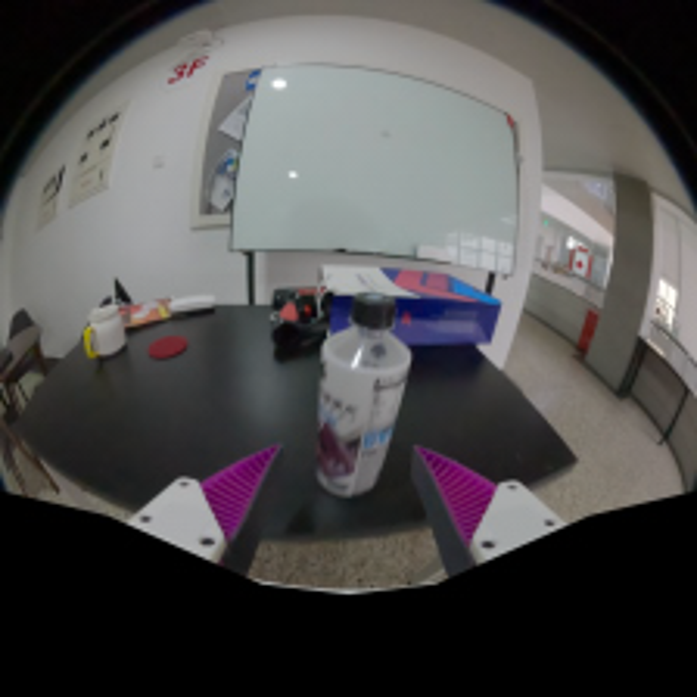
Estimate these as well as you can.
Input: Is distance camera to the spot at pixel <306, 399> smaller than 200 mm? (Y/N)
Output: N
Input: Tell me how far it is between the spot at pixel <434, 446> and the spot at pixel <210, 443>. Reply in plain English.
Output: A string stretched from the spot at pixel <434, 446> to the spot at pixel <210, 443> would measure 272 mm.
Input: Camera-to-spot at pixel <471, 415> range? Reply in plain English.
Output: The picture puts the spot at pixel <471, 415> at a depth of 370 mm.
Input: Measure how much further back the spot at pixel <505, 269> is relative to the spot at pixel <210, 443>. Reply in plain English.
Output: The depth gap between the spot at pixel <210, 443> and the farther spot at pixel <505, 269> is 781 mm.
Input: If I drew a straight line from the spot at pixel <213, 225> to the spot at pixel <306, 399>, how long would it be? Reply in plain English.
Output: The 3D distance between the spot at pixel <213, 225> and the spot at pixel <306, 399> comes to 1271 mm.
